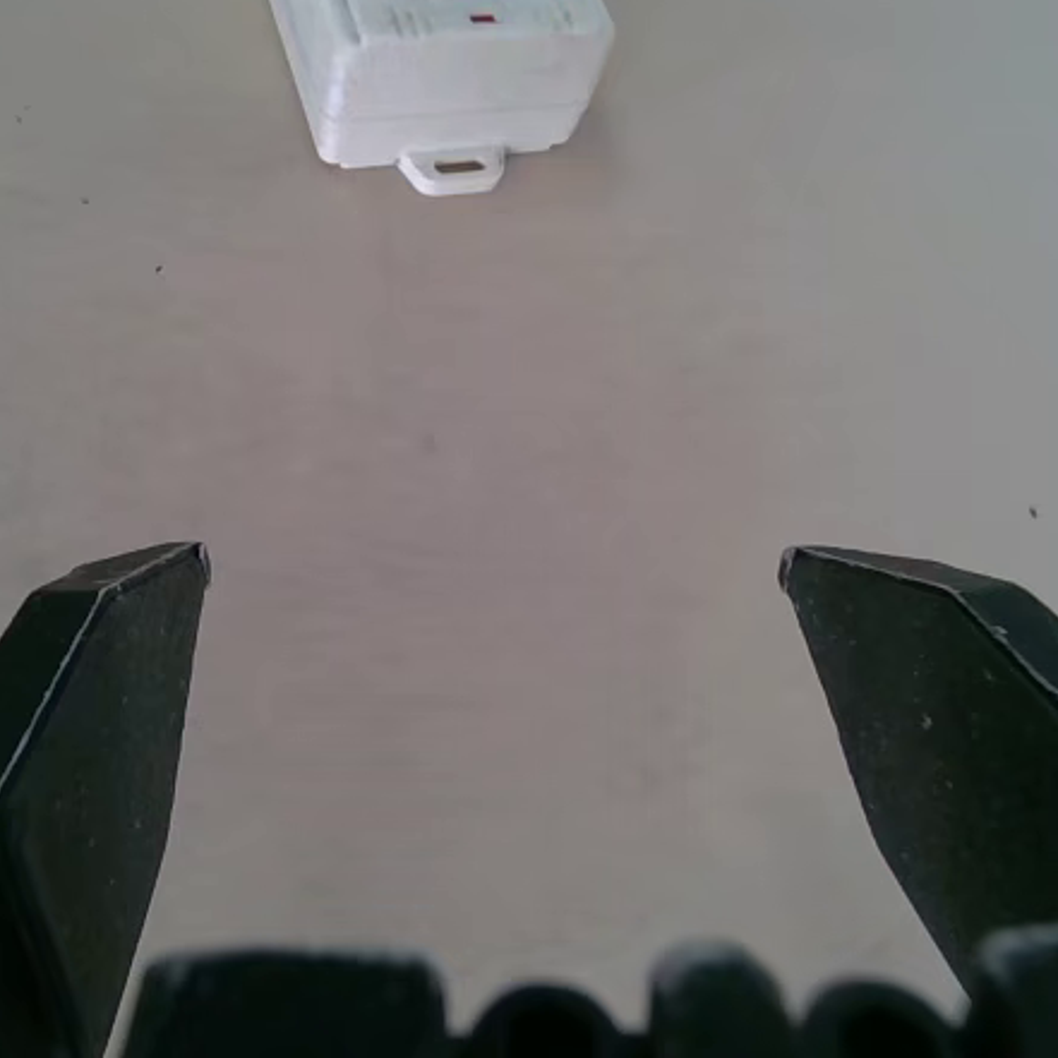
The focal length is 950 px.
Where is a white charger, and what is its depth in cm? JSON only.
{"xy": [447, 32], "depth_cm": 18.6}
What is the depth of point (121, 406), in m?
0.184
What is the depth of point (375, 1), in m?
0.185
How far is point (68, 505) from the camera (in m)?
0.174
